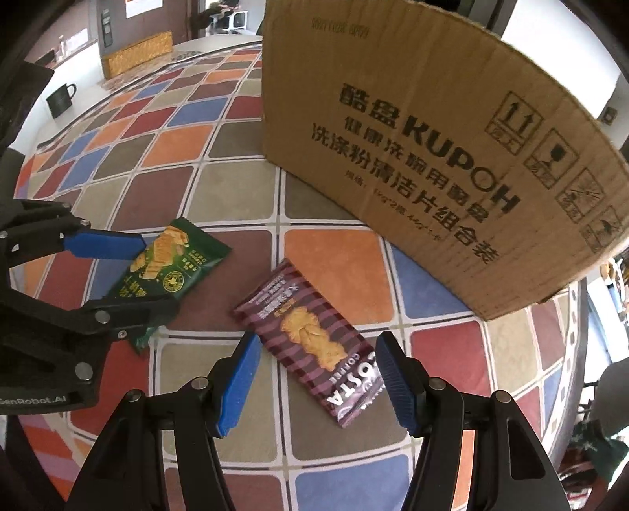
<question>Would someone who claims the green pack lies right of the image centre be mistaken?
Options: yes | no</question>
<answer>yes</answer>
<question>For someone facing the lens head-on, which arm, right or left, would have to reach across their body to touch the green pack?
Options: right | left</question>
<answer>left</answer>
